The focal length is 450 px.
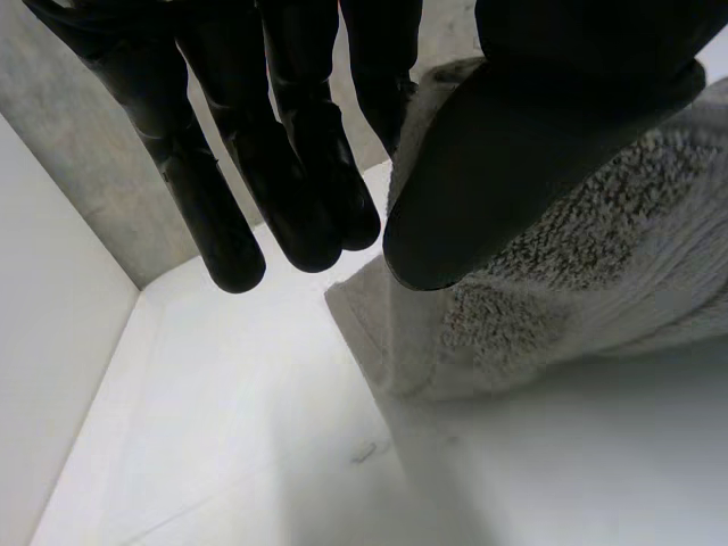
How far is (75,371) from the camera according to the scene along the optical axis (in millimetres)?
472

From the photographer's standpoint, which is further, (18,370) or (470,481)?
(18,370)

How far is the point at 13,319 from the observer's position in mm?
428

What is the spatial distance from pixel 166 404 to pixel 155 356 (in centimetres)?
11.5

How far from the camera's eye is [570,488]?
0.20 meters

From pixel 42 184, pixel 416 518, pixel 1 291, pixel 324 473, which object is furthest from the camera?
pixel 42 184

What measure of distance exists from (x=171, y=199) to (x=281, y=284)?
323 millimetres

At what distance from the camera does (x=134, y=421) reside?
400 millimetres

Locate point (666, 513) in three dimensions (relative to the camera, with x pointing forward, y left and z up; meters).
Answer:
(0.175, -0.119, -0.093)

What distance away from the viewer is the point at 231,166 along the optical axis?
721mm

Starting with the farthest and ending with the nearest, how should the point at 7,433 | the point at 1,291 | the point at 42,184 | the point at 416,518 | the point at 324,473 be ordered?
the point at 42,184
the point at 1,291
the point at 7,433
the point at 324,473
the point at 416,518

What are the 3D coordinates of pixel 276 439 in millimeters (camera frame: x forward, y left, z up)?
(300, 59, -110)

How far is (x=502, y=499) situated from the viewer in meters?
0.20

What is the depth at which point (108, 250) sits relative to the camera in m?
0.72

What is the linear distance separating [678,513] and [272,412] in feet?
0.81

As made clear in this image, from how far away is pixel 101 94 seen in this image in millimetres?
642

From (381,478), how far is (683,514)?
0.13 m

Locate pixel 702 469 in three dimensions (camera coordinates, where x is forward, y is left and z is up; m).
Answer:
(0.183, -0.140, -0.080)

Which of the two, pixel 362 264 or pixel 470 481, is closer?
pixel 470 481

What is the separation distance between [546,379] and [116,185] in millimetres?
688

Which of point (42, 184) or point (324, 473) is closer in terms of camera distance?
point (324, 473)

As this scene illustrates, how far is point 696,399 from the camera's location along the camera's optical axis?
20.9 centimetres

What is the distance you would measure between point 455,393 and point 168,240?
62.5cm
